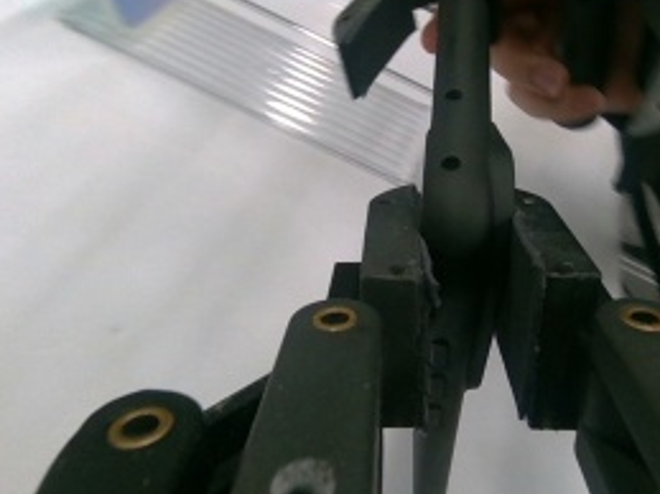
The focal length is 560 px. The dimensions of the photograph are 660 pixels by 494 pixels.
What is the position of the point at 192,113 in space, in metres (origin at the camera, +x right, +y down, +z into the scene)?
(-0.082, -0.081, 0.344)

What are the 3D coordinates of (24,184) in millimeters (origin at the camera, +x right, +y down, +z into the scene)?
(-148, -31, 288)

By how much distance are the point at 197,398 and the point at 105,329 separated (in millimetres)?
50

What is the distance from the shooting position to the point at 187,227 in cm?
29.5

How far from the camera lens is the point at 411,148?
374mm

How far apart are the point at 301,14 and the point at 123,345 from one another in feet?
0.987

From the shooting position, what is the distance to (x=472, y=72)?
0.111 m

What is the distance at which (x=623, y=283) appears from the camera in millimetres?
349

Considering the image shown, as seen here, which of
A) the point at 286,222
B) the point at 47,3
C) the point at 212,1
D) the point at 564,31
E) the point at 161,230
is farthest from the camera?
the point at 212,1

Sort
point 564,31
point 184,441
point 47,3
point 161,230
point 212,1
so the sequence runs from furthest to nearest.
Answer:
1. point 212,1
2. point 47,3
3. point 161,230
4. point 564,31
5. point 184,441

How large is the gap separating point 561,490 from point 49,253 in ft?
0.864

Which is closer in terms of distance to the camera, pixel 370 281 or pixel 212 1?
pixel 370 281

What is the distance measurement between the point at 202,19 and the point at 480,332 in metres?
0.368

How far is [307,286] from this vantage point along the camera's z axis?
290 millimetres

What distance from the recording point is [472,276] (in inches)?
3.59

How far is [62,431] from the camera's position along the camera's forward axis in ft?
0.741

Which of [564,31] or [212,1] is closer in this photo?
[564,31]

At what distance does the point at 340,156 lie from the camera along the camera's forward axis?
0.354m

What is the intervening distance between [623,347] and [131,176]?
0.934 ft

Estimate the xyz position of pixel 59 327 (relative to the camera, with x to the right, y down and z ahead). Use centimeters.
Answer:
(-11.3, 3.4, 24.9)

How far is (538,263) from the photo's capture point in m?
0.075

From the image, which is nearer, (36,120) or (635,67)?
(635,67)
